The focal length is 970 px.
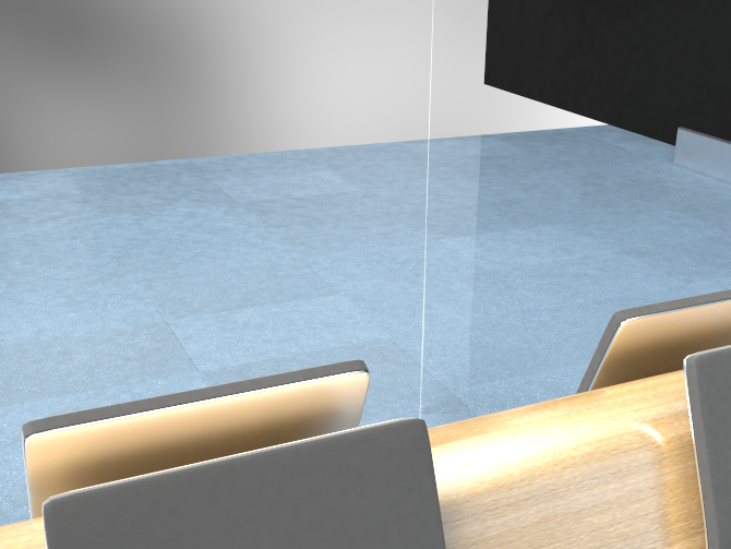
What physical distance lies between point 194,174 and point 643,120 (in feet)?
11.2

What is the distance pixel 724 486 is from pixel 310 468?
2.28 ft

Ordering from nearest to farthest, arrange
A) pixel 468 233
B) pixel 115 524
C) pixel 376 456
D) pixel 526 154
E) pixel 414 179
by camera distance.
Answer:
pixel 115 524 < pixel 376 456 < pixel 468 233 < pixel 414 179 < pixel 526 154

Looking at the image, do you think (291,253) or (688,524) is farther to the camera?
(291,253)

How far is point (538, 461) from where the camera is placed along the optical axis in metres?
1.45

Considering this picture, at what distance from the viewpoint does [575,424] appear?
151 cm

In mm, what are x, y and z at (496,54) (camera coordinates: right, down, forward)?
(1226, -2051, 9017)

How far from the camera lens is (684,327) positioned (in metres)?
1.74

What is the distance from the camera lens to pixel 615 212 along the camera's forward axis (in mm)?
5343

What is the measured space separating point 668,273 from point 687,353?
2.74 meters

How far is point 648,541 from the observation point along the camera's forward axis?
4.99 ft

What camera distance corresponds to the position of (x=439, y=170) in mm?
6150

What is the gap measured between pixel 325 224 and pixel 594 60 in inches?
142

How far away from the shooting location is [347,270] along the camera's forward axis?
4.43 meters

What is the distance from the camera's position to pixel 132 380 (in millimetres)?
3384

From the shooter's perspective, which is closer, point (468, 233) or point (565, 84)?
point (468, 233)

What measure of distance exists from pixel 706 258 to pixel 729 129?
7.07 ft

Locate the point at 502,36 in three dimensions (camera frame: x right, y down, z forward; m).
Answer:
(1.26, -2.18, 8.89)

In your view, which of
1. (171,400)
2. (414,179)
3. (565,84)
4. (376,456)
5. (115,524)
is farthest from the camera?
(565,84)

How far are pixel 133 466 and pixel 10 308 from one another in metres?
2.81

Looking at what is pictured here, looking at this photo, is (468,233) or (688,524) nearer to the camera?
(688,524)

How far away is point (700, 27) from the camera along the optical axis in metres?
6.55

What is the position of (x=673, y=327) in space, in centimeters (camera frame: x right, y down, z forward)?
(56, 10, 172)
